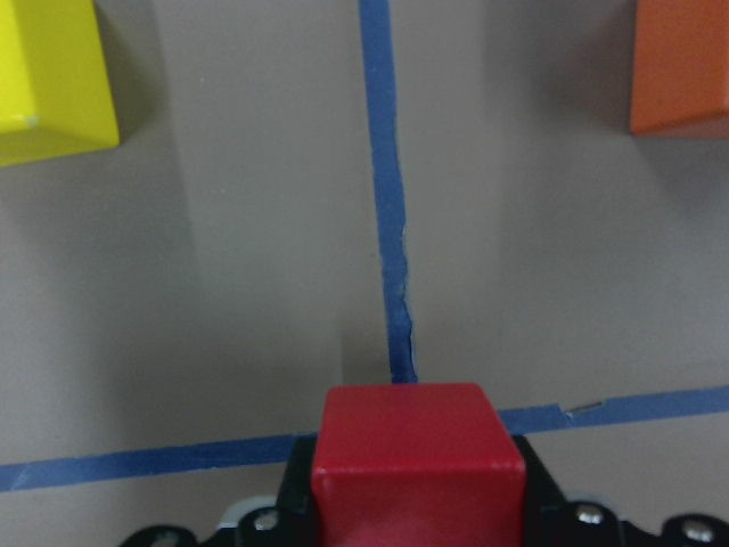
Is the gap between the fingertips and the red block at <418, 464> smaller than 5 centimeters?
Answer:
Yes.
